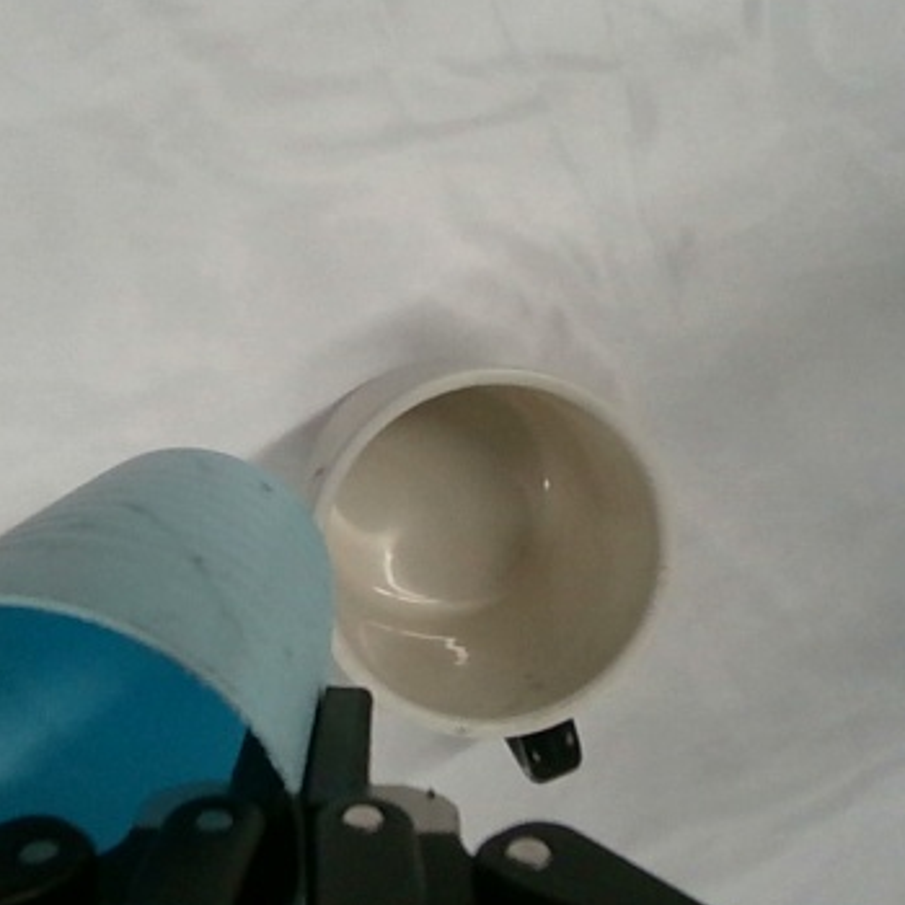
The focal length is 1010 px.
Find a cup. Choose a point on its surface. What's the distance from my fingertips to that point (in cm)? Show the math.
Where the fingertips would meet: pixel (312, 790), depth ≈ 16.4 cm
Cup: pixel (484, 510), depth ≈ 32.3 cm
Forward = object depth − fingertip depth = 32.3 − 16.4 = 15.9 cm
Right of the fingertips ≈ 4.6 cm
Down from the fingertips ≈ -3.0 cm
Total distance = √(forward² + right² + down²) = √(15.9² + 4.6² + (-3.0)²) = 16.8 cm
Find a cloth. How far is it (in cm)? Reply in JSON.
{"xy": [24, 135], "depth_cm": 29.5}
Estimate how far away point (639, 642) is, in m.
0.257
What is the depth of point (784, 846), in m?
0.362
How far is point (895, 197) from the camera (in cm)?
33.6
